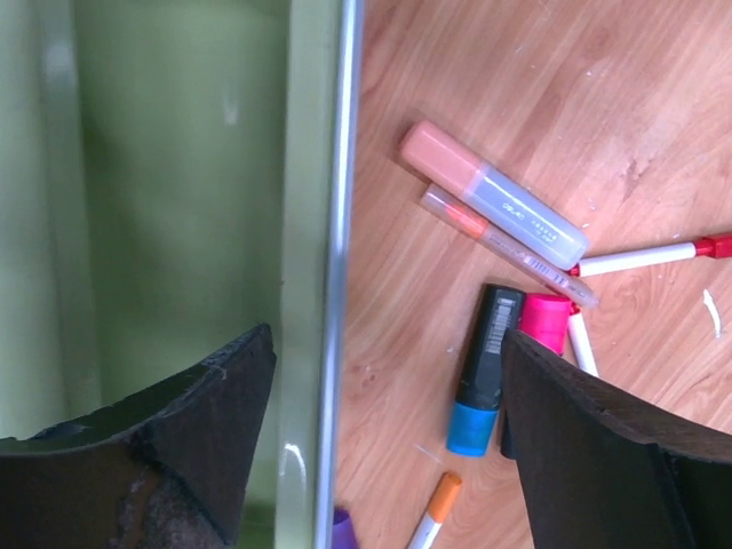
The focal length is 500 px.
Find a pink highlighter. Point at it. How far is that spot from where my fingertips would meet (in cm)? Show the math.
Where the fingertips would meet: at (386, 337), depth ≈ 14.9 cm
Pink highlighter: at (447, 162), depth ≈ 25.8 cm
Ahead = object depth − fingertip depth = 25.8 − 14.9 = 10.9 cm
Right of the fingertips ≈ 3.1 cm
Down from the fingertips ≈ -7.8 cm
Straight-line distance = √(ahead² + right² + down²) = √(10.9² + 3.1² + (-7.8)²) = 13.8 cm
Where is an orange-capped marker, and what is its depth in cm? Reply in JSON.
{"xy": [447, 491], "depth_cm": 31.3}
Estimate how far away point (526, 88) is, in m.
0.267
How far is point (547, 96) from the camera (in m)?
0.268
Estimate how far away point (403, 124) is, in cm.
27.0
